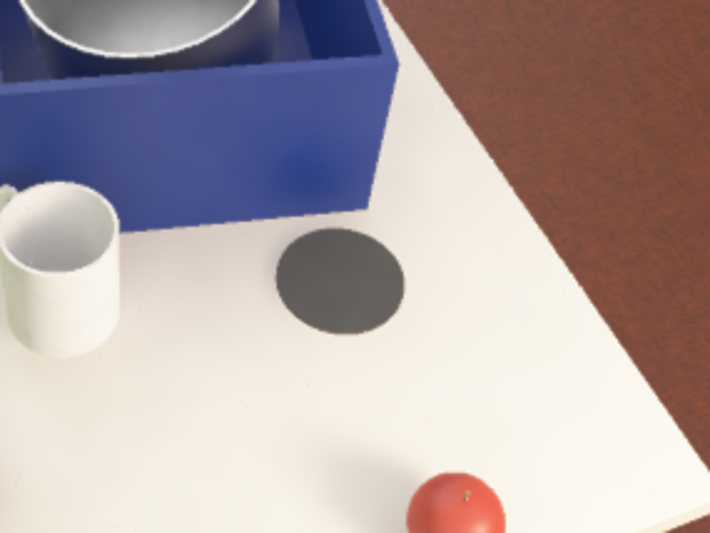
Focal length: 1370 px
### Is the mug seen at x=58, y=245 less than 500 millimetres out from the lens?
no

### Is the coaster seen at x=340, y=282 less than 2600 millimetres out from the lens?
yes

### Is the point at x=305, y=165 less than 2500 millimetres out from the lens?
yes

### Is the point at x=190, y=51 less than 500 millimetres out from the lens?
no

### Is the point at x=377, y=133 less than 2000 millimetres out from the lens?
yes

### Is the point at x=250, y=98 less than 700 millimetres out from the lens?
no

